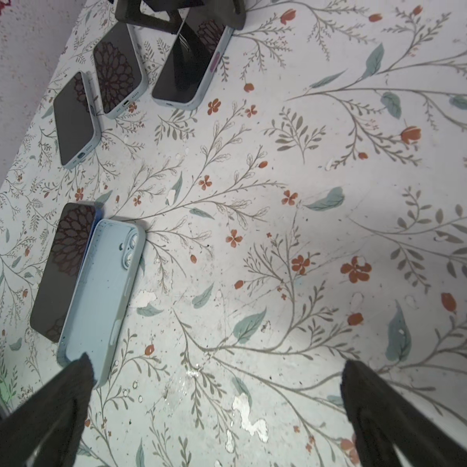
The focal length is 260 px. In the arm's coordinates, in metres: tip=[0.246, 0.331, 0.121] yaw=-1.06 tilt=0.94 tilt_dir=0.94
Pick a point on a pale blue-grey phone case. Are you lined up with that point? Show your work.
Pale blue-grey phone case: at (102, 290)
Where the gripper would land, going straight down: (291, 354)
Error right in the image ≈ -0.192 m
Error up in the image ≈ 0.052 m
Image right, in the arm's axes = (cos(yaw), sin(yaw)) = (cos(-1.06), sin(-1.06)) = (0.489, -0.872)
Image up, in the arm's axes = (-sin(yaw), cos(yaw)) = (0.872, 0.489)
Move = error right · image right + error up · image up = -0.192 · (0.489, -0.872) + 0.052 · (0.872, 0.489) = (-0.049, 0.193) m
New position = tip + move = (0.246, 0.331) + (-0.049, 0.193) = (0.197, 0.524) m
Length of the move = √((-0.049)² + 0.193²) = 0.199 m
Lined up (within 0.02 m)? 0.199 ≥ 0.02, so no
